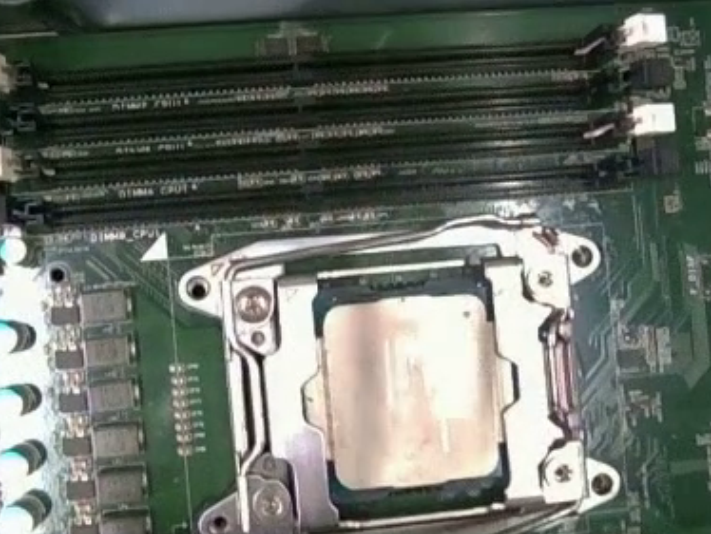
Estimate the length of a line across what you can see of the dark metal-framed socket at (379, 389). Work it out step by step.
Real span ~ 8.2 cm
Edge pixels: (230, 402), (571, 373)
Span in the image = sqrt((571 - 230)**2 + (402 - 373)**2) = 342 px
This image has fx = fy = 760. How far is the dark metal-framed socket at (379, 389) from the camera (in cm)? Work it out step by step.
Depth = focal length * real span / span in the image = 760 * 8.2 / 342 = 18.2 cm
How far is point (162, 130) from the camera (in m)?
0.178
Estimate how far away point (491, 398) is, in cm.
17.8
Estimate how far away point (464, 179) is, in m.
0.184
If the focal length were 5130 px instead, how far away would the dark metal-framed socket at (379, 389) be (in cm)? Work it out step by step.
Depth = focal length * real span / span in the image = 5130 * 8.2 / 342 = 123.0 cm
